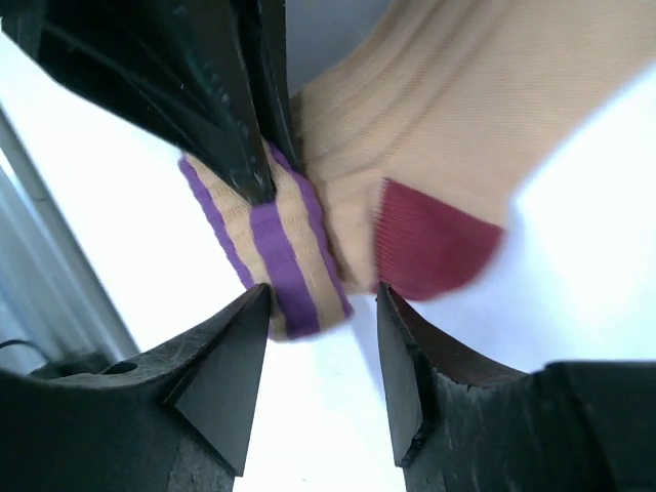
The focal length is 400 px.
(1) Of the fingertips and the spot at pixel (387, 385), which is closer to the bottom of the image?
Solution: The spot at pixel (387, 385) is closer to the bottom edge than the fingertips.
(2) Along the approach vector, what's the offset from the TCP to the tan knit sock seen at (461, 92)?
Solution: 5 centimeters more.
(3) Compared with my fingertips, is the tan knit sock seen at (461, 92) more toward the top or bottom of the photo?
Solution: The tan knit sock seen at (461, 92) is closer to the top edge than the fingertips.
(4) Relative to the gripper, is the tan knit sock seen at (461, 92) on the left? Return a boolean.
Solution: False
